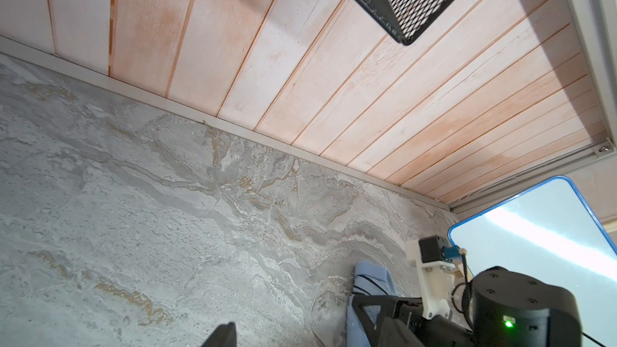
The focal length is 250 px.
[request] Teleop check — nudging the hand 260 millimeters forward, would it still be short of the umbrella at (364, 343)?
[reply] no
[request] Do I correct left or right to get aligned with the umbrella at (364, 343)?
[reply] right
